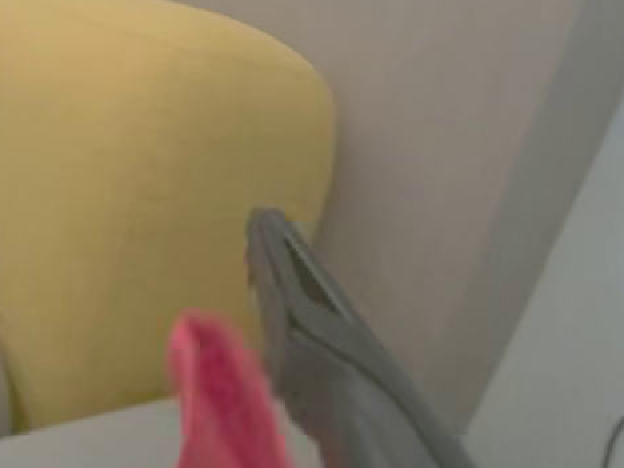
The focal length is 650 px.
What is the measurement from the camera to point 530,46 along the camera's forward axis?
68.3cm

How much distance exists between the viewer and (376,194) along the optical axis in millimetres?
779

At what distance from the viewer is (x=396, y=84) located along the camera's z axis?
2.480 ft

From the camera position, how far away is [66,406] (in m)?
0.615

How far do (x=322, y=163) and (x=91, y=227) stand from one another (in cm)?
26.8

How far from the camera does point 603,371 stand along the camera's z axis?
3.034ft

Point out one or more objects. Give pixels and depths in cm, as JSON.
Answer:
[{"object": "beige panel", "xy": [396, 67], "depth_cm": 75.4}]

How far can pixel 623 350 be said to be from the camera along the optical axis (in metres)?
0.910

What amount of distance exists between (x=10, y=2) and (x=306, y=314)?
0.738 m

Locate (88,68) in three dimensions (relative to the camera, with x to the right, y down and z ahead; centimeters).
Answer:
(-20.5, -15.6, 57.9)

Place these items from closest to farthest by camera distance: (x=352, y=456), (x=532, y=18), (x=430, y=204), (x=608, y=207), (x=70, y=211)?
(x=352, y=456)
(x=70, y=211)
(x=532, y=18)
(x=430, y=204)
(x=608, y=207)

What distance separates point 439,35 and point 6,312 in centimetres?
53.9

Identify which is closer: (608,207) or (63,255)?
(63,255)

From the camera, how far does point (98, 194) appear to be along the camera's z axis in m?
0.560

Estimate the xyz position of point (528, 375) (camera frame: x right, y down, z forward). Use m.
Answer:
(0.268, 0.180, 0.973)

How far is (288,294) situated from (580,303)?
0.903m

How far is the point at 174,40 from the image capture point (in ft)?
1.891
